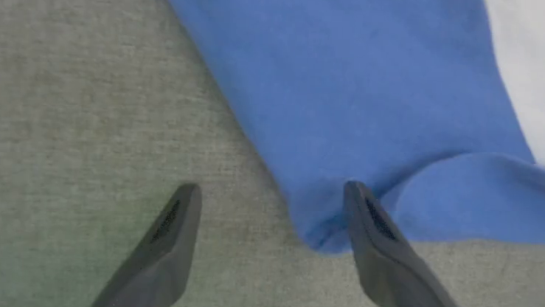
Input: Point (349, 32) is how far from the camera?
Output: About 119 millimeters.
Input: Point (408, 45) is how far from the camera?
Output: About 128 millimeters.
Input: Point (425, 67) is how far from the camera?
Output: About 130 millimeters.
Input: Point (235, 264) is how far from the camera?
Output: About 119 millimeters.
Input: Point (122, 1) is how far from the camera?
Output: About 100 millimeters.
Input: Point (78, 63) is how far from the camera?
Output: About 98 millimeters.
